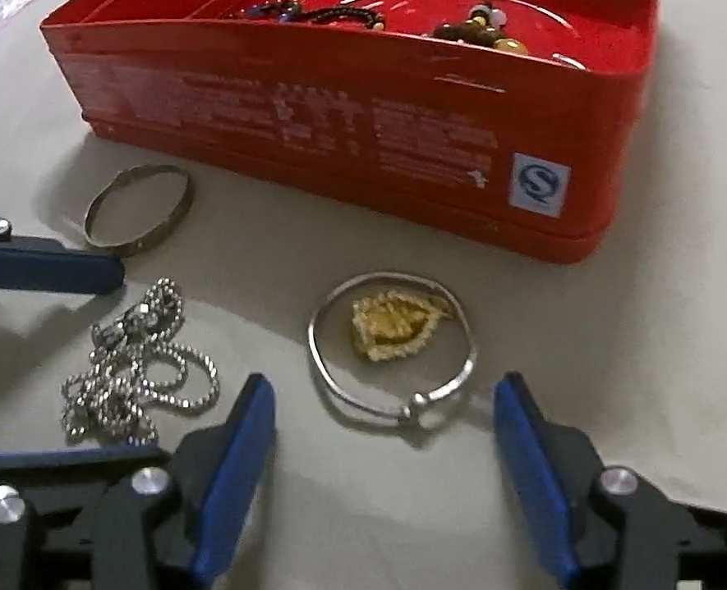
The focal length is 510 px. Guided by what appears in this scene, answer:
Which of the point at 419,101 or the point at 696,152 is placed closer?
the point at 419,101

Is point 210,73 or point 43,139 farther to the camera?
point 43,139

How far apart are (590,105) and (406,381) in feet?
0.276

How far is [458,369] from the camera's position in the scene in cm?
13.3

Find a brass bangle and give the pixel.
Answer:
(140, 205)

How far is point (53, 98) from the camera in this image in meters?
0.261

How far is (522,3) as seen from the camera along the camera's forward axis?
0.243m

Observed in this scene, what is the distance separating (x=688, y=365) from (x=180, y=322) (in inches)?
6.08

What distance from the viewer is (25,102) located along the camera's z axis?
26.9 cm

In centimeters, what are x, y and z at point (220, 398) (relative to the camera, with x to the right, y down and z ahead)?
(-4.1, 3.0, 13.7)

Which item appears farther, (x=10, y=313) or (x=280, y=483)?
(x=10, y=313)

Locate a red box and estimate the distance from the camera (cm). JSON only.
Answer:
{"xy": [384, 135], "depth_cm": 13.8}

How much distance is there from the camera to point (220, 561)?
0.070 meters

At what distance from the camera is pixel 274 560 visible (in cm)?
11.1

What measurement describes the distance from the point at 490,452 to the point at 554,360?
3.1 centimetres

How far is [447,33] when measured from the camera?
20.1 centimetres

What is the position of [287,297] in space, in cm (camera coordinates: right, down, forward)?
(-2.3, 0.1, 15.4)

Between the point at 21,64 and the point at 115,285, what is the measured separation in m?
0.312

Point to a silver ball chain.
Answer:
(138, 373)

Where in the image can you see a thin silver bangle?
(393, 349)

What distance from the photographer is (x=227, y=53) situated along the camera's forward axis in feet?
0.452
